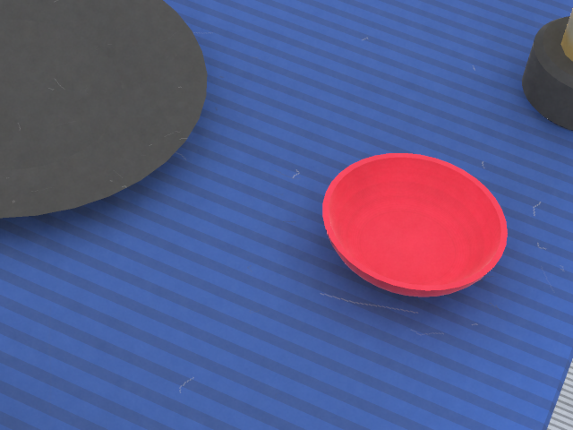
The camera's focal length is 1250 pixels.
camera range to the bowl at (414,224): 24.5 inches
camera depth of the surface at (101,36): 27.3 inches
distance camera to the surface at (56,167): 24.5 inches
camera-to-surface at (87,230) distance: 23.8 inches
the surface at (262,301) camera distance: 23.0 inches
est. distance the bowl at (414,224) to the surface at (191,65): 5.9 inches
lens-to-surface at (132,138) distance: 25.0 inches
